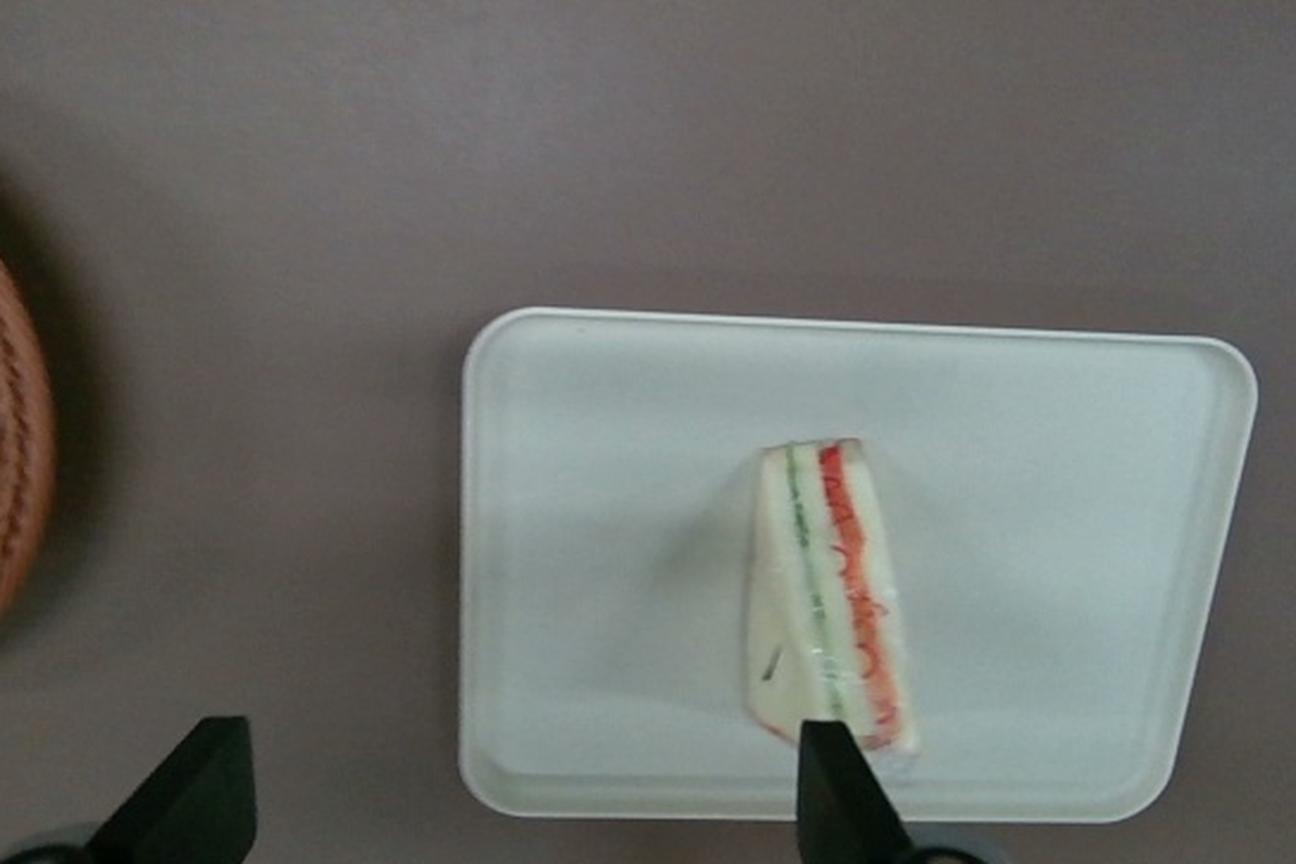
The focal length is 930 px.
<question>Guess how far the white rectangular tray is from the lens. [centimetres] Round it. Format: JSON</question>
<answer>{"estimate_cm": 46}</answer>
